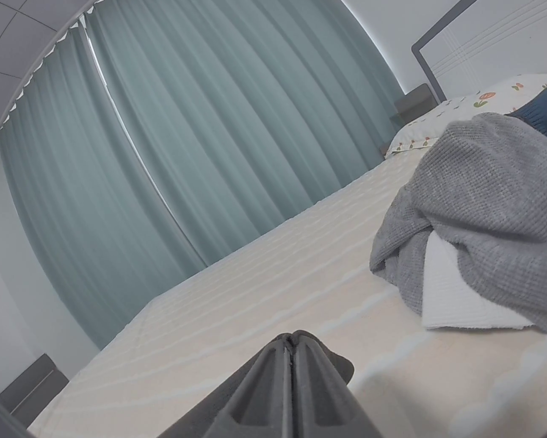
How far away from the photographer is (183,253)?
1367 millimetres

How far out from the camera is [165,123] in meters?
1.242

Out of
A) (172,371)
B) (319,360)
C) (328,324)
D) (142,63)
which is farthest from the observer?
(142,63)

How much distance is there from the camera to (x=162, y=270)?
1393 mm

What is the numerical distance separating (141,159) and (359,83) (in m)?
1.480

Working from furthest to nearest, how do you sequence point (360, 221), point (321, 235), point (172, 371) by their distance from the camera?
1. point (321, 235)
2. point (360, 221)
3. point (172, 371)

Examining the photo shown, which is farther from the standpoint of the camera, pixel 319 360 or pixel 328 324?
pixel 328 324

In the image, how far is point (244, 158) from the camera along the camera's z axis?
1258mm

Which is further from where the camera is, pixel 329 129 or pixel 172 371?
pixel 329 129

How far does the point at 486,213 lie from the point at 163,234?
1.518 m

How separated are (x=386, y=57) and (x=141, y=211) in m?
1.877

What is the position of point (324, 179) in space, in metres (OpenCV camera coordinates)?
(0.295, -0.233, 1.255)

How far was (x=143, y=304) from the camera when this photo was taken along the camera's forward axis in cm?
145.4

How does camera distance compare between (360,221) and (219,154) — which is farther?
(219,154)

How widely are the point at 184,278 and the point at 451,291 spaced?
1.503 m

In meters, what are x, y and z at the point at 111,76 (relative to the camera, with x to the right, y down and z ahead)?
(-1.157, -1.016, 1.193)

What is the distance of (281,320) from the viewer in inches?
10.92

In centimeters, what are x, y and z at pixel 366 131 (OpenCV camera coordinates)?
(57.1, -55.2, 124.8)

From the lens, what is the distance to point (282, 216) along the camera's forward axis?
1299 millimetres

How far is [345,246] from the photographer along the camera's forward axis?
1.248 ft

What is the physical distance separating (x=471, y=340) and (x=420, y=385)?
48 mm

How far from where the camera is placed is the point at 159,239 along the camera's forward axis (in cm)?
135.7

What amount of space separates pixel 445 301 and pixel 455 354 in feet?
0.127
